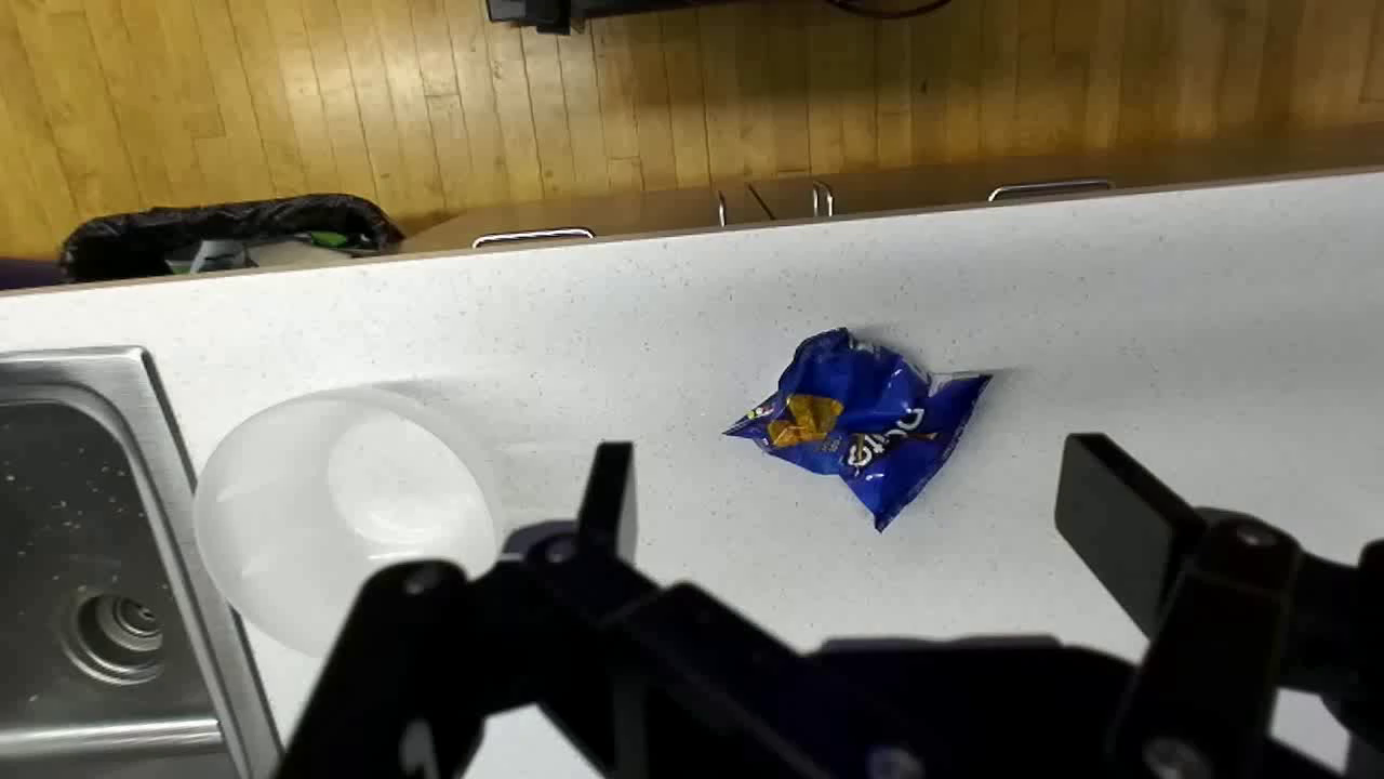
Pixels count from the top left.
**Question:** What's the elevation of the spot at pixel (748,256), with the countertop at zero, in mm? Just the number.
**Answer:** 0

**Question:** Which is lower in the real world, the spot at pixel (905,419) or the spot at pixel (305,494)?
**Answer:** spot at pixel (305,494)

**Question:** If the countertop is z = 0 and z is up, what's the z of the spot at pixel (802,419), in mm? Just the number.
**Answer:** 48

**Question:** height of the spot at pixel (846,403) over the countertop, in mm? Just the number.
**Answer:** 44

